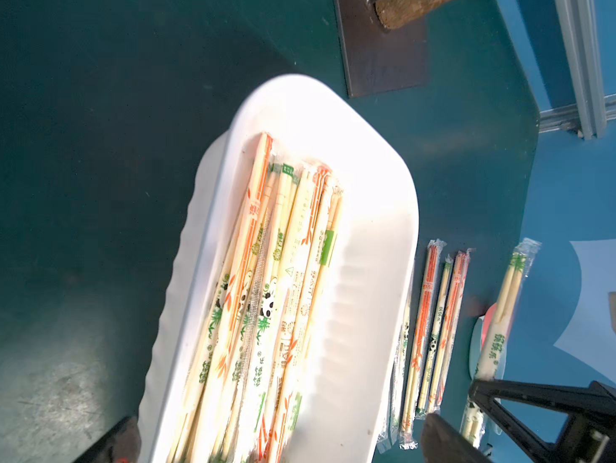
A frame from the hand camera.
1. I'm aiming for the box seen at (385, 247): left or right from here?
Right, judging by the image.
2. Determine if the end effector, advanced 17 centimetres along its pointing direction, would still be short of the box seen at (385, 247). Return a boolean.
False
